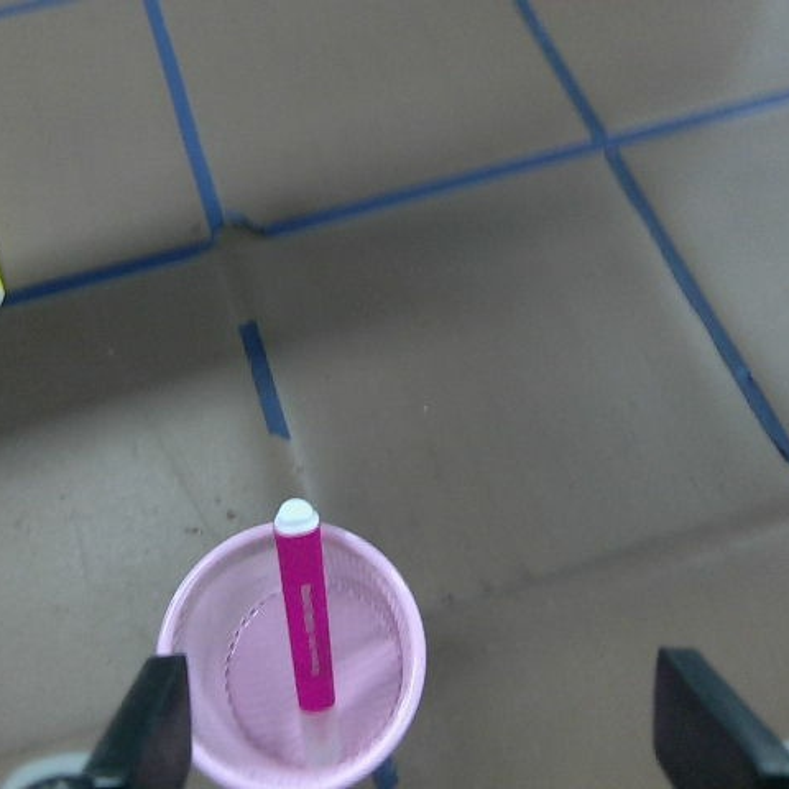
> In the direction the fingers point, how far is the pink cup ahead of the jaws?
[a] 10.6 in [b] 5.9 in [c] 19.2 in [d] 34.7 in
b
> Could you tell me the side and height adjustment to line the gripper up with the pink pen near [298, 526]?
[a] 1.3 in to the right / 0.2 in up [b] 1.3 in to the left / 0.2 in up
b
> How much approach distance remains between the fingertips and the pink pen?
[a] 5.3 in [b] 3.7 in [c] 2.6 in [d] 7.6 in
b
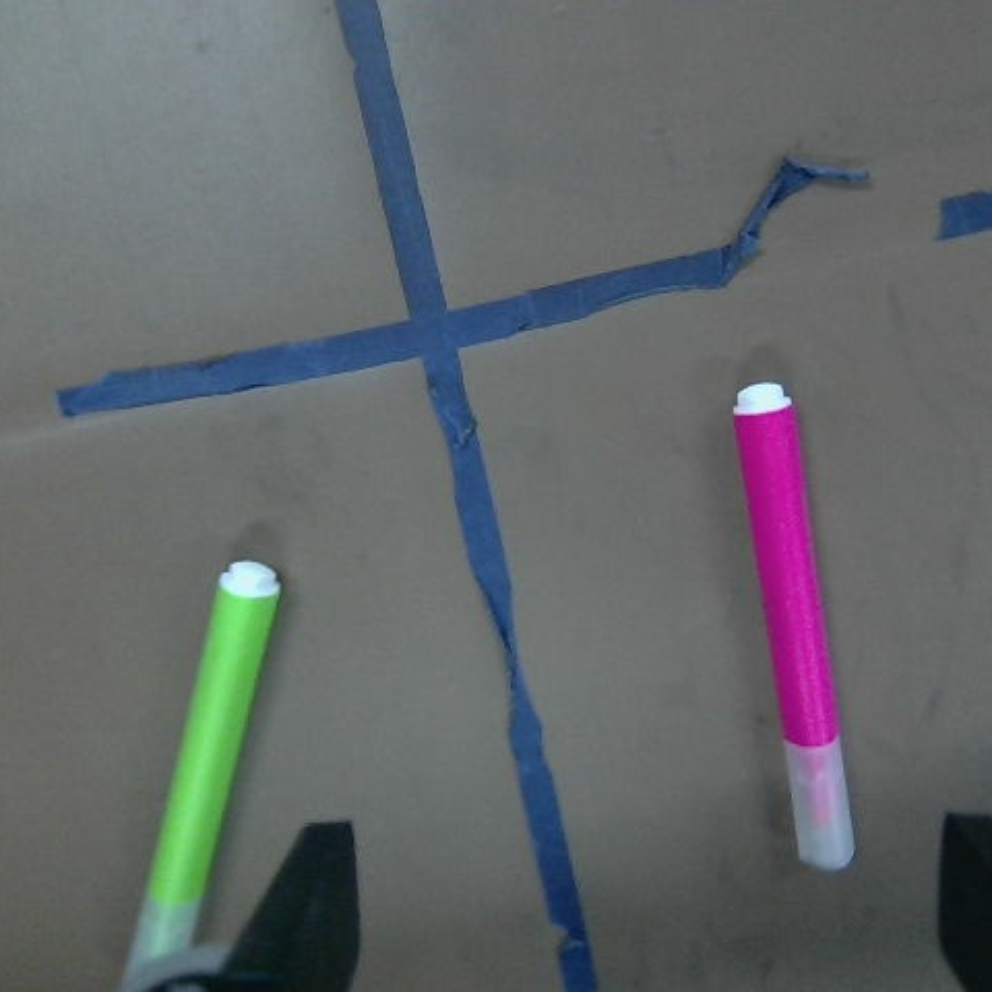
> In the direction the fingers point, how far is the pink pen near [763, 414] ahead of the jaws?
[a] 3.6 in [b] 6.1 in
a
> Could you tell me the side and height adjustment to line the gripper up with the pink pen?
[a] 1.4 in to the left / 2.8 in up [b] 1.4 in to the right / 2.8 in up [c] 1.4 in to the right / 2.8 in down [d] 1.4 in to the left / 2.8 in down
b
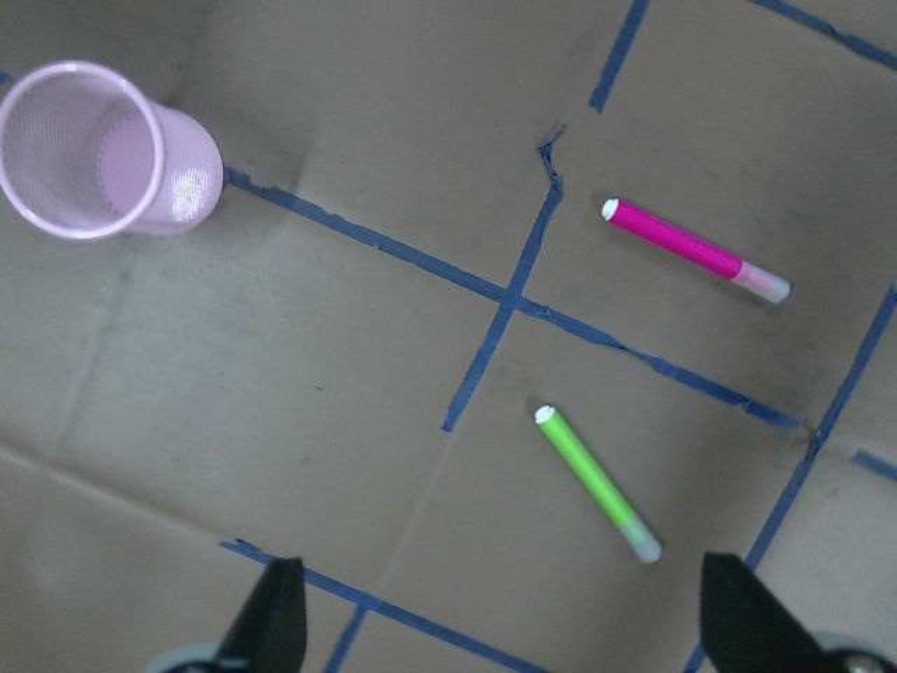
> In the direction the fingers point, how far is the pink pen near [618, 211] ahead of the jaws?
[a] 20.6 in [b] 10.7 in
b
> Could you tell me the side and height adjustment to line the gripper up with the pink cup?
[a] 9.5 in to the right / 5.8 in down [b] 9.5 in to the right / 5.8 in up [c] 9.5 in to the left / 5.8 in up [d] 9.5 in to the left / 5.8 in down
c
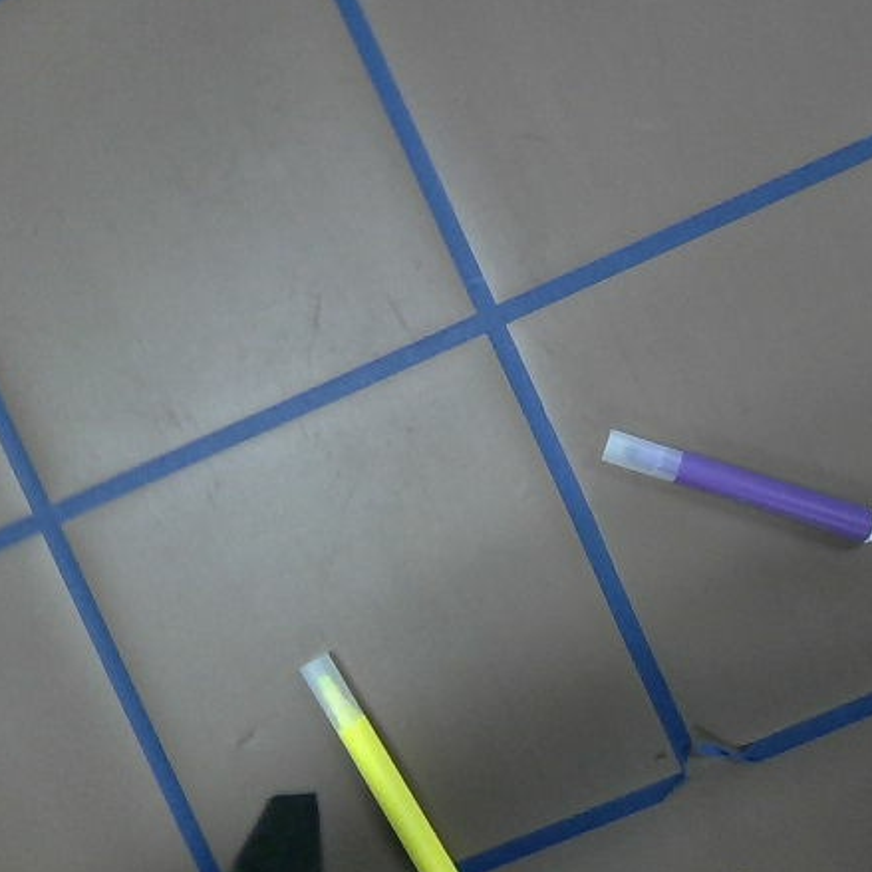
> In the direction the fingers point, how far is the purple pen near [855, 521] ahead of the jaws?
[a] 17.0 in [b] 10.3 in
b
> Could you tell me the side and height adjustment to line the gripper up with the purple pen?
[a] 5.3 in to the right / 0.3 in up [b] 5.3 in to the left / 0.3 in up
a
